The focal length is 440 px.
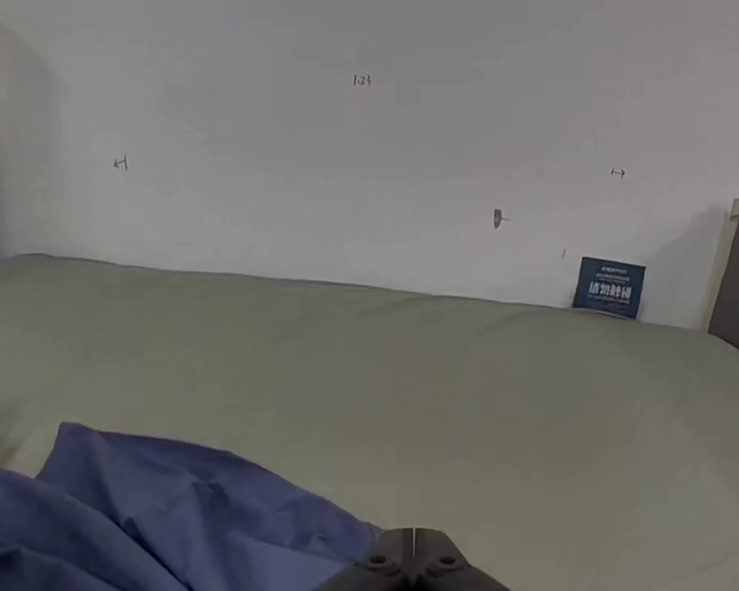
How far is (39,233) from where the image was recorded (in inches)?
45.52

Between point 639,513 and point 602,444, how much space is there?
11.8 cm

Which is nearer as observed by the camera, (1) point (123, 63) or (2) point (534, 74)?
(2) point (534, 74)

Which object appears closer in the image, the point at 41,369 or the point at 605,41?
the point at 41,369

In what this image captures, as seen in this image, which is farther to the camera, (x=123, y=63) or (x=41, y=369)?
(x=123, y=63)

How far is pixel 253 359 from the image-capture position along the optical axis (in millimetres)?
629

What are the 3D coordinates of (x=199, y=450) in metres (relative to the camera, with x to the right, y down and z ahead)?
(-0.165, 0.143, 0.389)

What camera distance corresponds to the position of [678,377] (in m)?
0.613

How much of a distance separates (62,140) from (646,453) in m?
1.518

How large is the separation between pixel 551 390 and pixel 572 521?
0.853 feet

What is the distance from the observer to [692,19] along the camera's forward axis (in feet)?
2.457

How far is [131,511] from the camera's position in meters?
0.305

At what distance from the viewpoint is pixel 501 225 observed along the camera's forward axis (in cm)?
98.3

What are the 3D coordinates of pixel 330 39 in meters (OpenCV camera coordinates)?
(-0.099, -0.580, 0.907)

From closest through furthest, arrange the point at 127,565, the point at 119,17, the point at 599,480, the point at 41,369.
the point at 127,565, the point at 599,480, the point at 41,369, the point at 119,17

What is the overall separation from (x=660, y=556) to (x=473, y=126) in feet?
2.891

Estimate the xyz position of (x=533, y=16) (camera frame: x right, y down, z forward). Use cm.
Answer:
(34.5, -63.7, 82.8)

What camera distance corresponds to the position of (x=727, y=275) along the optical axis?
822 mm

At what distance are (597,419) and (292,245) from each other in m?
0.784

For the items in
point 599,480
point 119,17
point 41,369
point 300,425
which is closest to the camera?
point 599,480

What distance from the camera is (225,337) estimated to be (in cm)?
69.5

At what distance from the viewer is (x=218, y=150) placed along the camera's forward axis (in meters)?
1.016

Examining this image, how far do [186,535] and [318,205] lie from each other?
83.3cm
